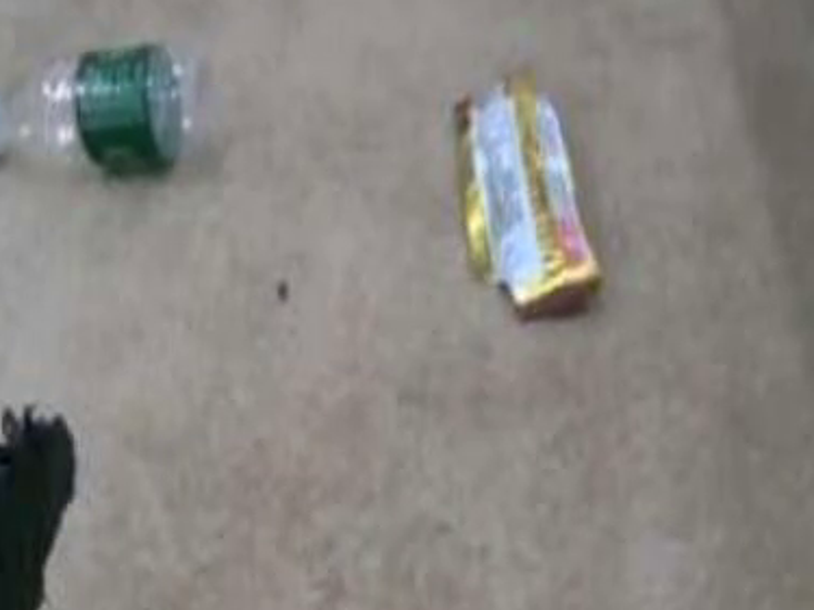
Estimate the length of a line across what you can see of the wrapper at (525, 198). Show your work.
Physical span ≈ 7.4 cm
Edges: (462, 215), (576, 185)
Apparent span = √((576 - 462)² + (215 - 185)²) = 118 px
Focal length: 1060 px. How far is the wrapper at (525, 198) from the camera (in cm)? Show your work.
Depth = focal length · physical span / apparent span = 1060 · 7.4 / 118 = 66.5 cm
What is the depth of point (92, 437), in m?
0.589
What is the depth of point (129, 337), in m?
0.642
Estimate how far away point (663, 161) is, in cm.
72.6
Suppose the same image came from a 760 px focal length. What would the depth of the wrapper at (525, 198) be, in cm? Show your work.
Depth = focal length · physical span / apparent span = 760 · 7.4 / 118 = 47.7 cm
